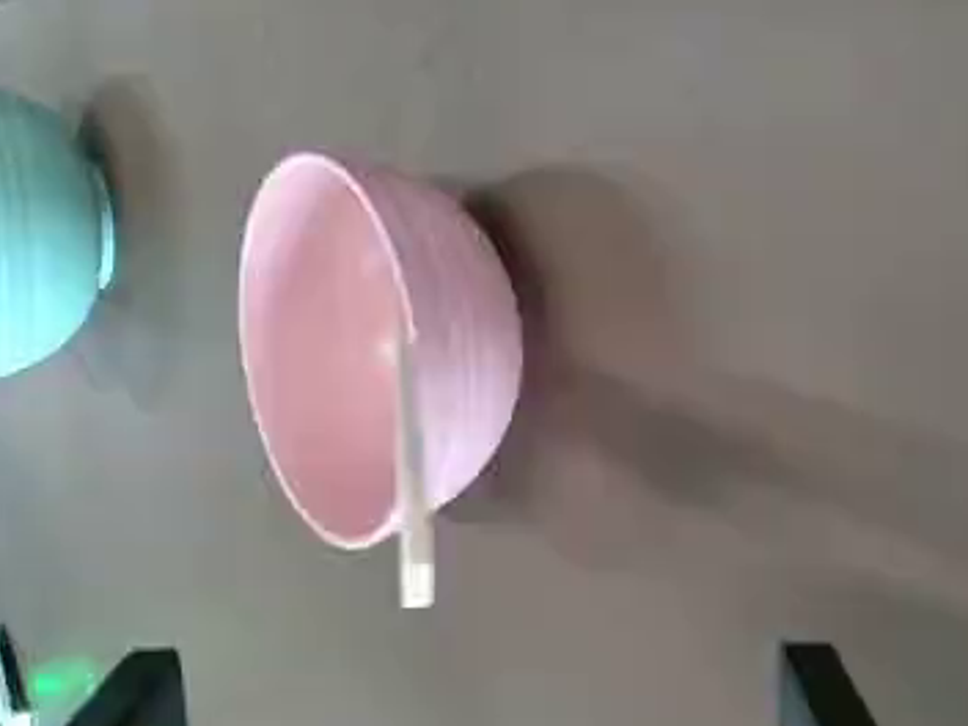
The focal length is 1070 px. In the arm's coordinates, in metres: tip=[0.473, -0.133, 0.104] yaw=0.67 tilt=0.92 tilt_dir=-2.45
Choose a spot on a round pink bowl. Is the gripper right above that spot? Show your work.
Round pink bowl: pixel (358, 257)
Going straight down, the gripper lands at: (935, 496)
Gap right in the picture ≈ -0.206 m
Gap up in the picture ≈ 0.035 m
Picture right, in the arm's axes = (cos(yaw), sin(yaw)) = (cos(0.67), sin(0.67)) = (0.784, 0.621)
Picture up, in the arm's axes = (-sin(yaw), cos(yaw)) = (-0.621, 0.784)
Move = gap right × picture right + gap up × picture up = -0.206 × (0.784, 0.621) + 0.035 × (-0.621, 0.784) = (-0.183, -0.100) m
Goal = tip + move = (0.473, -0.133) + (-0.183, -0.100) = (0.290, -0.233) m
Length of the move = √((-0.183)² + (-0.100)²) = 0.209 m
Lined up (within 0.02 m)? 0.209 ≥ 0.02, so no
